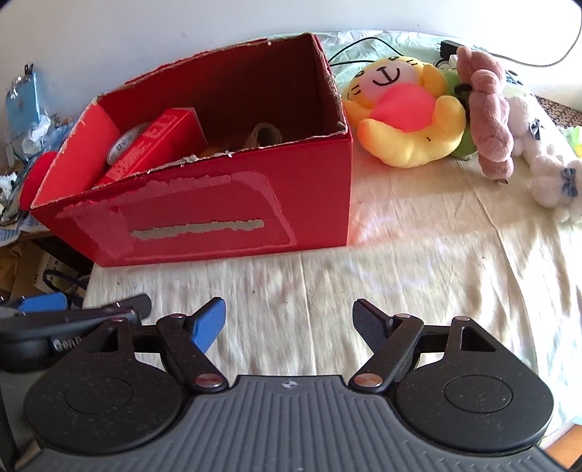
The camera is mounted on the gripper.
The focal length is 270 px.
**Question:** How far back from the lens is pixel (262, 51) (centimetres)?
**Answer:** 25.1

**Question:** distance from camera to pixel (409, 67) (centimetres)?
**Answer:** 26.1

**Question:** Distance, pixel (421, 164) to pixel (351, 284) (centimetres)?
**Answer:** 16.2

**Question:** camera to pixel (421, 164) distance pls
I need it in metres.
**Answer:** 0.277

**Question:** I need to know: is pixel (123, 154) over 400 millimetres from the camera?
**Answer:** no

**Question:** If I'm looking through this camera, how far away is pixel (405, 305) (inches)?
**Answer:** 8.6

